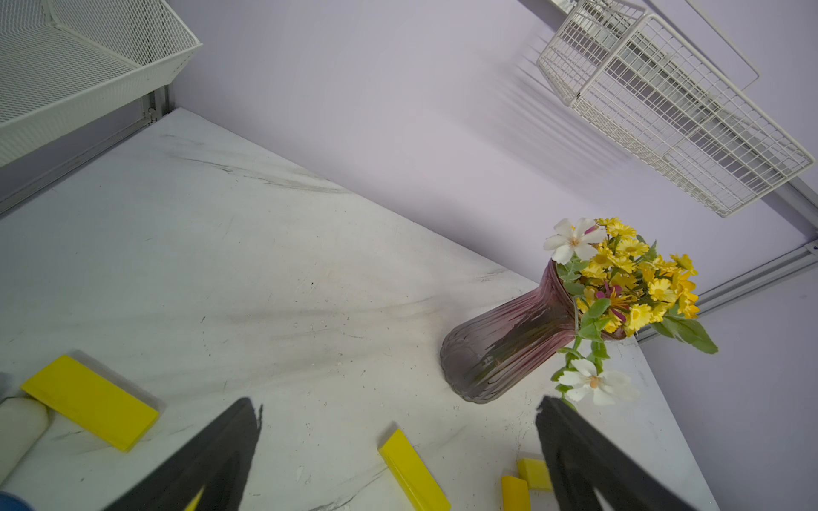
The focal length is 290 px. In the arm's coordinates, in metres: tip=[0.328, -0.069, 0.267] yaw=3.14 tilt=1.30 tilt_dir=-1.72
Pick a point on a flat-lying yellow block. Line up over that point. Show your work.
Flat-lying yellow block: at (532, 469)
Spot straight below the gripper: (270, 508)
Offset right in the image: about 0.327 m
Offset up in the image: about 0.052 m
Image right, in the arm's axes = (cos(yaw), sin(yaw)) = (cos(3.14), sin(3.14)) = (-1.000, 0.002)
Image up, in the arm's axes = (-sin(yaw), cos(yaw)) = (-0.002, -1.000)
Move = offset right * image right + offset up * image up = 0.327 * (-1.000, 0.002) + 0.052 * (-0.002, -1.000) = (-0.327, -0.051) m
Goal = tip + move = (0.328, -0.069) + (-0.327, -0.051) = (0.001, -0.120) m
Distance to move = sqrt((-0.327)^2 + (-0.051)^2) = 0.331 m
Lined up to begin with (within 0.02 m)? 0.331 >= 0.02, so no
